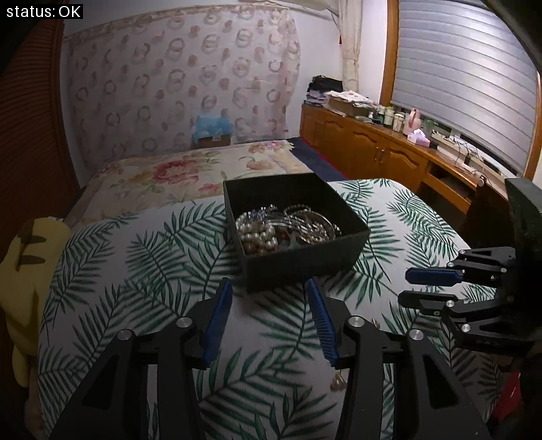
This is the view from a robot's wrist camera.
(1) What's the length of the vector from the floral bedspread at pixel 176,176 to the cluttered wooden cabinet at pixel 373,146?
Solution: 1.353 m
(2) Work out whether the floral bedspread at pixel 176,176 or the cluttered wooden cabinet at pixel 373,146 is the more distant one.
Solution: the cluttered wooden cabinet
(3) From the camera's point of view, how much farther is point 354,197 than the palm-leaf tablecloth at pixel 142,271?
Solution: 0.141 m
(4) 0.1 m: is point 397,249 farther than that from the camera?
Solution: yes
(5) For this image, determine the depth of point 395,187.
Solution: 0.399 m
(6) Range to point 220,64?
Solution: 1.434 m
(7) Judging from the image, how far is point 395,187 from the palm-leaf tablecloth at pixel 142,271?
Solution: 0.490 m
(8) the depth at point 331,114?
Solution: 1.652 m
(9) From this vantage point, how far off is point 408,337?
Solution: 0.062 m
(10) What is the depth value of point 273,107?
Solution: 1.868 m
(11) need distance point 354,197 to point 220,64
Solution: 1.940 m
